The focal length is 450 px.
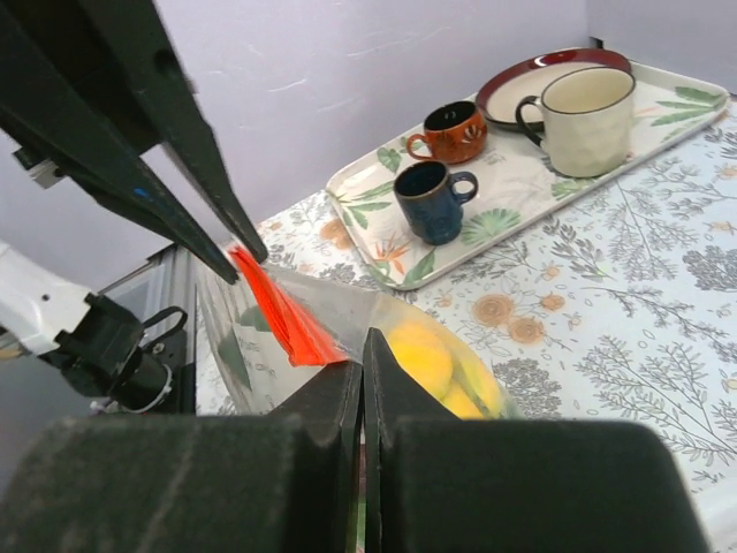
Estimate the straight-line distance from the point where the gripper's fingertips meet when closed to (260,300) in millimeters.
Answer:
47

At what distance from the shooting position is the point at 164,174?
656 millimetres

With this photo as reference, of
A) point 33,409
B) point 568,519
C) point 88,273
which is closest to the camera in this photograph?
point 568,519

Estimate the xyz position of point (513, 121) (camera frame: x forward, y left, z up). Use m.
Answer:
(0.621, -0.199, 0.221)

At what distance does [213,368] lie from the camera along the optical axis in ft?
1.774

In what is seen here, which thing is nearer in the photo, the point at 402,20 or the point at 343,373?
the point at 343,373

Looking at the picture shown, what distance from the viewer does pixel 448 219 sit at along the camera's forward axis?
497mm

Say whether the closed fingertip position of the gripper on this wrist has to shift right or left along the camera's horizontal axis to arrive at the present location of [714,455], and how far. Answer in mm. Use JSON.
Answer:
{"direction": "right", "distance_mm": 230}

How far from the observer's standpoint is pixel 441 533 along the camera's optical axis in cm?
2.9

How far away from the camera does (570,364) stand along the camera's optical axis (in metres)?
0.375

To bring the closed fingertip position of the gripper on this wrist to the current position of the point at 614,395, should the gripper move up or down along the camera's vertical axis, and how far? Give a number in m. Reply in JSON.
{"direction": "down", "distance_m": 0.069}

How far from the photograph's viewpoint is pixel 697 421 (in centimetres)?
31.3

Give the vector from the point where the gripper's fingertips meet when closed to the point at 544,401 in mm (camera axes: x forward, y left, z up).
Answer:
(214, -143, -77)

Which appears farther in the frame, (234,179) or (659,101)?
(234,179)

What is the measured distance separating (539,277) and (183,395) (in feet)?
1.377

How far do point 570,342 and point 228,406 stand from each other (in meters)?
0.352

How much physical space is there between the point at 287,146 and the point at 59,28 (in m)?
0.609

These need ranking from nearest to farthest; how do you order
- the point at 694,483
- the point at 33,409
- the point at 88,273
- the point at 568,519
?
the point at 568,519, the point at 694,483, the point at 33,409, the point at 88,273

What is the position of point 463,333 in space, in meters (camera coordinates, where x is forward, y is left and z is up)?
(0.438, -0.092, -0.050)

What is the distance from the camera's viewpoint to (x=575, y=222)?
477mm

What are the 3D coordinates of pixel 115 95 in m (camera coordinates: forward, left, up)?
(0.161, 0.091, 0.067)

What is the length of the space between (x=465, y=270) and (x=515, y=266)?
5.2 cm

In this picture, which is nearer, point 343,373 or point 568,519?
point 568,519

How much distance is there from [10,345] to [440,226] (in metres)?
0.739

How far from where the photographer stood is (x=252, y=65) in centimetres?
64.9

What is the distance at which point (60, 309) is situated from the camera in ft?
1.391

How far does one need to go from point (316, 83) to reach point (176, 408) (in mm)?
499
